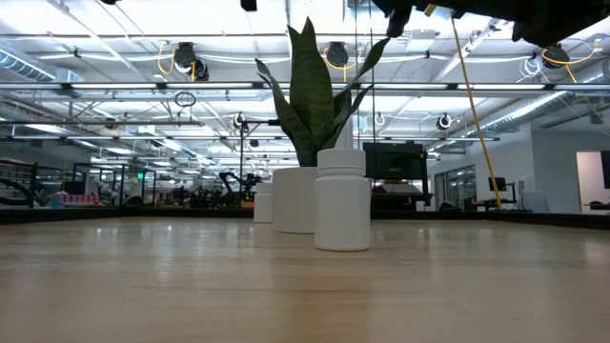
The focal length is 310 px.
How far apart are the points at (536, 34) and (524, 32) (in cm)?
4.4
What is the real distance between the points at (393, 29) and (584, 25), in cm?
19.5
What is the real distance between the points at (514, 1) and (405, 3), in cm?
11.0
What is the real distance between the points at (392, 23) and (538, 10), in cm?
14.9
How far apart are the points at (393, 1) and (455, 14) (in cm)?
7.2
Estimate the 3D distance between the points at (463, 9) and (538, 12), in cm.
6.9
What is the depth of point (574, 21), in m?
0.318
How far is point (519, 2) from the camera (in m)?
0.314
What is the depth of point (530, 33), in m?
0.355
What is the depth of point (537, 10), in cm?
30.7
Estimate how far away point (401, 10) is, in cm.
39.8
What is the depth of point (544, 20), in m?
0.316
